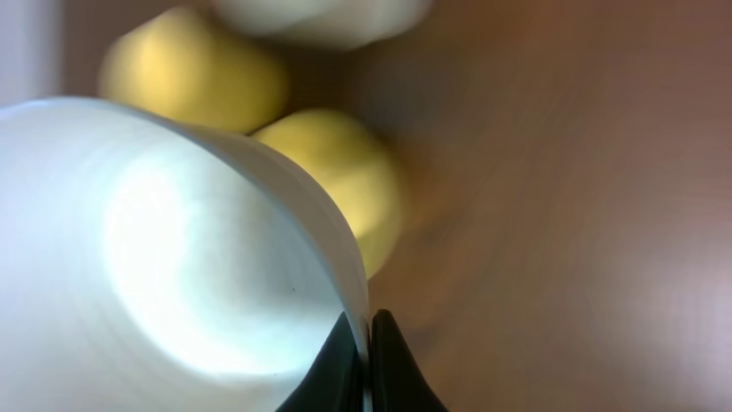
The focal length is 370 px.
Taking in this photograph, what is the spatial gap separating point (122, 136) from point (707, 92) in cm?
24.3

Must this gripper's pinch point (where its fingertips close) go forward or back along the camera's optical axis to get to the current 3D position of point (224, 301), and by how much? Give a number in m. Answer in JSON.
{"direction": "forward", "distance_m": 0.038}

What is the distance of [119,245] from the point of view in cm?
13.0

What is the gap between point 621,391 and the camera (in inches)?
7.97

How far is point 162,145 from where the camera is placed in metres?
0.12

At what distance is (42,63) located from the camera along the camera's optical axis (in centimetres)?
47.7

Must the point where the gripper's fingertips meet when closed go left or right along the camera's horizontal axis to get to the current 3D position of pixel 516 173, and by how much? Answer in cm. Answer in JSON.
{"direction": "right", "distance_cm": 9.0}

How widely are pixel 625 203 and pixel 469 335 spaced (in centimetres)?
12.1

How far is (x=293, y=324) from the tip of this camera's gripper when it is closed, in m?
0.04

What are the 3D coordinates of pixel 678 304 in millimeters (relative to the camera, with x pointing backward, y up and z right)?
(-186, -51, 160)

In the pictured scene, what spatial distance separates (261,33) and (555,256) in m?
0.27

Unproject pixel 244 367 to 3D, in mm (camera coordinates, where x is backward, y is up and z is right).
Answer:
(-135, -60, -43)

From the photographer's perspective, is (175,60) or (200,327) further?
(175,60)

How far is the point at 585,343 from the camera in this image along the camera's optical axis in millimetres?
209

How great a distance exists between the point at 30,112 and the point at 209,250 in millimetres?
62

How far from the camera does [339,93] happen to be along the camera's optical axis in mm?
271

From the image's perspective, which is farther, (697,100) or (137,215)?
(697,100)

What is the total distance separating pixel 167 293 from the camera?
13.4 cm

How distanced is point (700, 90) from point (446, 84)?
123 millimetres

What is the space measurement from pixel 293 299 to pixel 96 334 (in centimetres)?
7.2

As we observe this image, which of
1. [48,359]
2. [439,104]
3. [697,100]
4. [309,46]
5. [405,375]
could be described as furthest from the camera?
[309,46]

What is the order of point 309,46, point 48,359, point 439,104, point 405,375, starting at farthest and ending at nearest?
point 309,46 > point 439,104 > point 48,359 > point 405,375

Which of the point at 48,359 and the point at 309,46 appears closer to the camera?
the point at 48,359

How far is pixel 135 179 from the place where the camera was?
0.12 metres

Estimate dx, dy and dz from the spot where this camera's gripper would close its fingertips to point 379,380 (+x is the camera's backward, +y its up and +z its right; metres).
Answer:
(0.028, 0.003, 0.003)

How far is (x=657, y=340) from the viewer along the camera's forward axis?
0.629 feet

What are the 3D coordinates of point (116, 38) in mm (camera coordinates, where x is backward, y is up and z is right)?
(-406, 184, -273)
